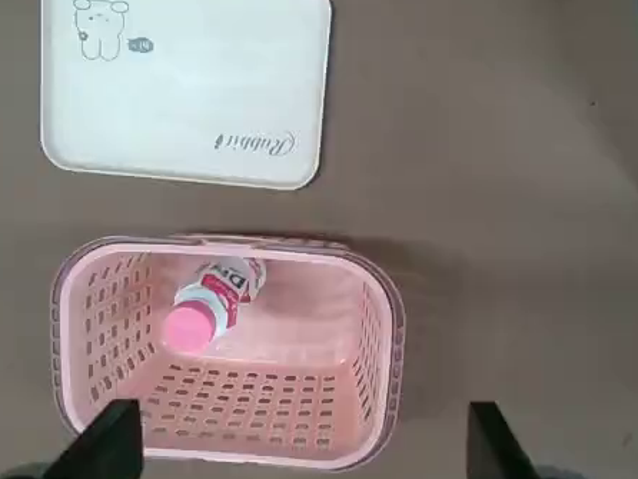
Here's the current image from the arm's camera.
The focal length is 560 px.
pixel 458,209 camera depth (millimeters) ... 611
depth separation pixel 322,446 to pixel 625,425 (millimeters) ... 127
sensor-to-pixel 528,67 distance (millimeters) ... 579
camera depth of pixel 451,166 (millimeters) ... 603
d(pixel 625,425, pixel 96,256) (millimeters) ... 612
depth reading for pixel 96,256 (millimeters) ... 466
